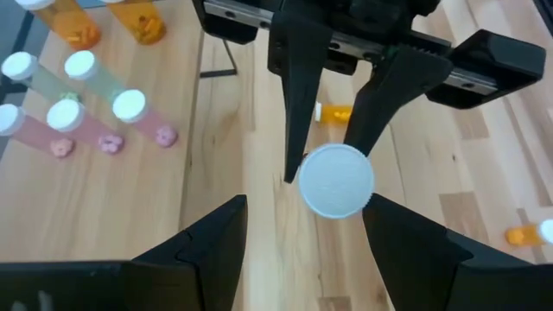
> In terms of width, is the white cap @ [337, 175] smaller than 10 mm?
no
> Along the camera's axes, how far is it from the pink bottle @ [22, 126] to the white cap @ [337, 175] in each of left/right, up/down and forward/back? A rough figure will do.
230 mm to the right, 32 mm down and 133 mm back
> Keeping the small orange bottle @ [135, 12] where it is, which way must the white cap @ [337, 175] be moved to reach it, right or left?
left
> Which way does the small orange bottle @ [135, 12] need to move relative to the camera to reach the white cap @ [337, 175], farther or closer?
closer
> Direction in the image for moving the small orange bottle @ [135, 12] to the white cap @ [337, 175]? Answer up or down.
down
